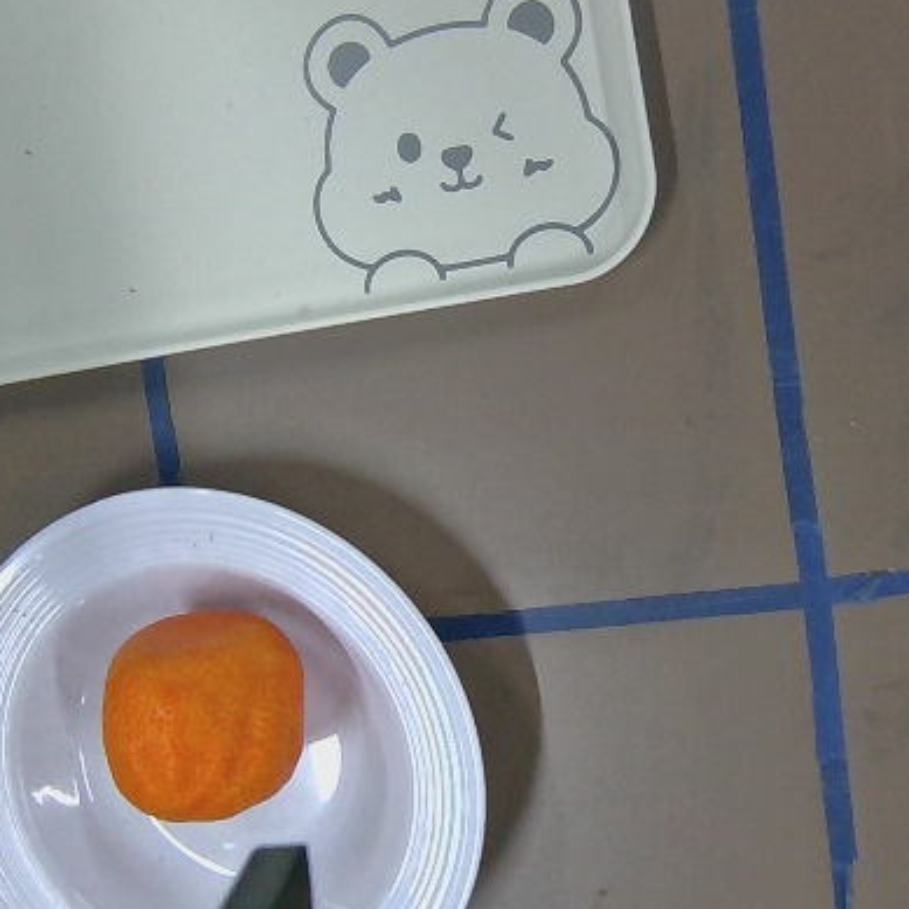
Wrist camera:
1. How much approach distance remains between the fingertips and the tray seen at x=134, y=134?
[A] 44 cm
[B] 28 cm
B
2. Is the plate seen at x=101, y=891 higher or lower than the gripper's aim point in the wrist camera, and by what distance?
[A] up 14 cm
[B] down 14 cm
B
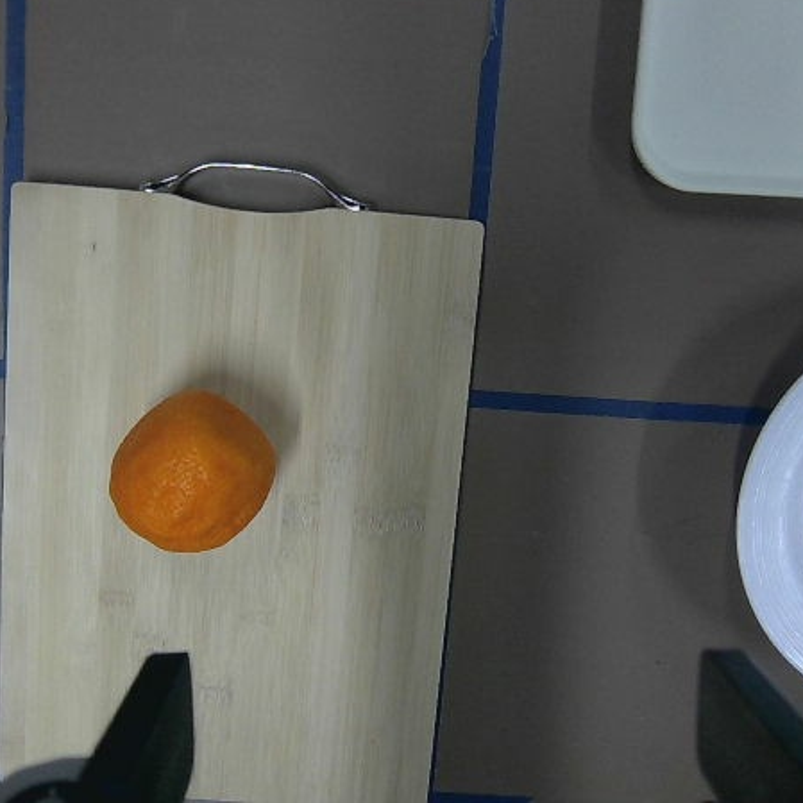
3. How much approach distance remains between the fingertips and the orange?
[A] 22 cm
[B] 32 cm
A
